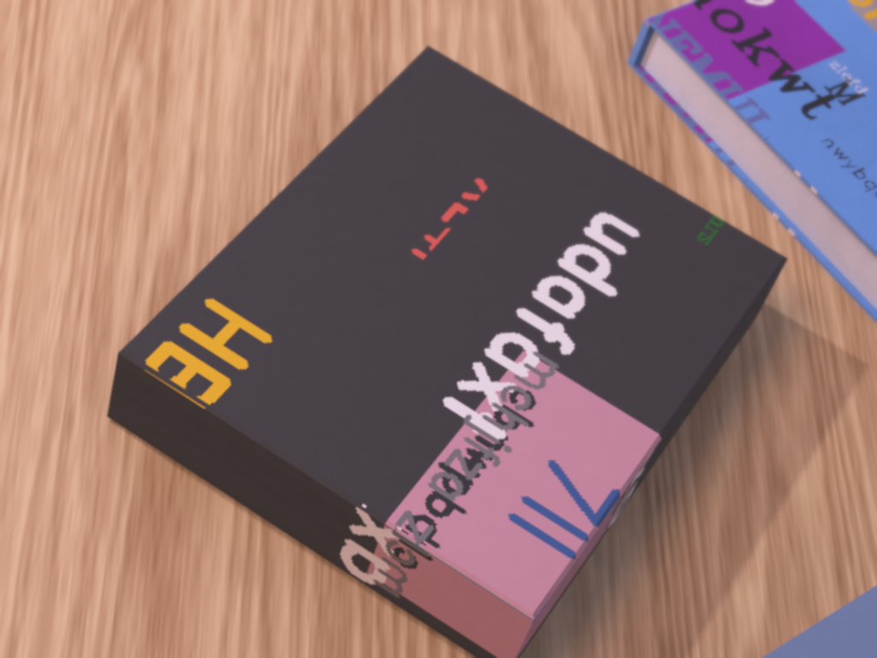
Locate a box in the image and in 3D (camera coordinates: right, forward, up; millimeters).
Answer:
(448, 351), at (2, 411, -4)

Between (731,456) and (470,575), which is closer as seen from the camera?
(470,575)

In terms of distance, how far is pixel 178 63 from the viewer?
0.476 meters

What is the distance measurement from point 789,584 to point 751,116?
4.66 inches

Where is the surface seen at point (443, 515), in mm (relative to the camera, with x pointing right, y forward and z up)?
(1, 386, -34)

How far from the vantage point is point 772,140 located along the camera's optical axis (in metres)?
0.481

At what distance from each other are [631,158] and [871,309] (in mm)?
65

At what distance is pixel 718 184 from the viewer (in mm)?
491

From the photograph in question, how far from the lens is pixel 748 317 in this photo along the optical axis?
44.2 centimetres

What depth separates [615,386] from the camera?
415 mm

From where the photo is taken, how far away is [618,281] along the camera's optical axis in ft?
1.422

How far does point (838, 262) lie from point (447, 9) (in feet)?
0.367

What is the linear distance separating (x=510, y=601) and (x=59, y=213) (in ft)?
0.436

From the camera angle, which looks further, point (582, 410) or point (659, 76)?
point (659, 76)

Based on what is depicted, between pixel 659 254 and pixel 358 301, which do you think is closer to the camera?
pixel 358 301

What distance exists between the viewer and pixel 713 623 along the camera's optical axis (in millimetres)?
412

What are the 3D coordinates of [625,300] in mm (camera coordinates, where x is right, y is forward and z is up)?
(38, 431, 6)

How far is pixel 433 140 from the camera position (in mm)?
447
